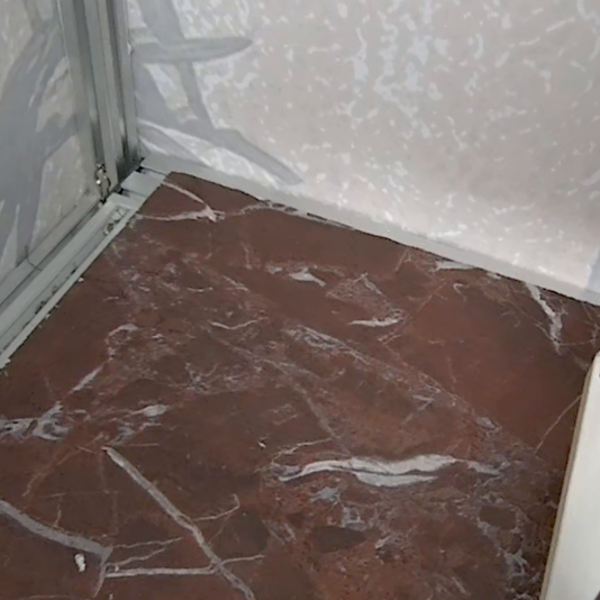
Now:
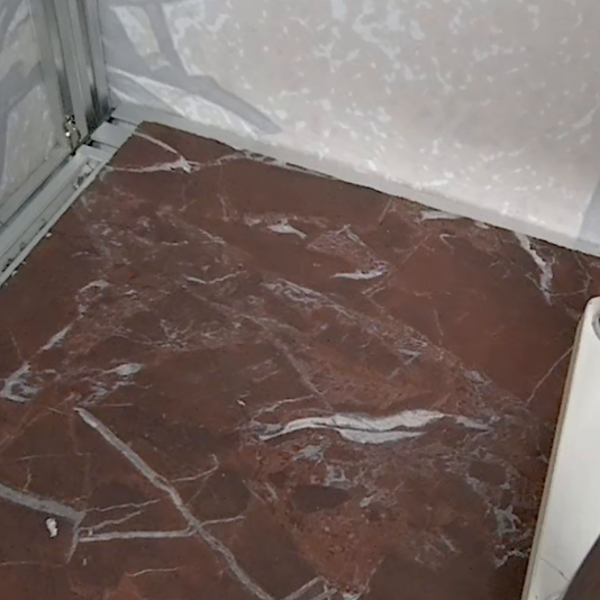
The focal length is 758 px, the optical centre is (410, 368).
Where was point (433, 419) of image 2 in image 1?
[445, 464]
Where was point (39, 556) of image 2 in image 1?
[68, 590]
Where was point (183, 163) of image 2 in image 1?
[209, 212]
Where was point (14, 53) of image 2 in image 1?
[52, 106]
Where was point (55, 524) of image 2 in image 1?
[83, 559]
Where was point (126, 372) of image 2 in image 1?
[152, 413]
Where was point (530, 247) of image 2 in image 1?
[540, 298]
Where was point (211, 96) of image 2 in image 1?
[236, 148]
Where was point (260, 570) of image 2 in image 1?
out of view
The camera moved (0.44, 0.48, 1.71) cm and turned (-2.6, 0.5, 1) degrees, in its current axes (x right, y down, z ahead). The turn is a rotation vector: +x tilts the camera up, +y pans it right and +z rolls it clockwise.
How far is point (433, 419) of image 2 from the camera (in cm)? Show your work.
Same point in image 1: (445, 464)
Lens distortion: small, but non-square pixels can throw off triangulation
Depth ~ 41.7 cm
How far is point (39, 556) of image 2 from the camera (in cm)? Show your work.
Same point in image 1: (68, 590)
Lens distortion: small, but non-square pixels can throw off triangulation
Depth ~ 33.4 cm
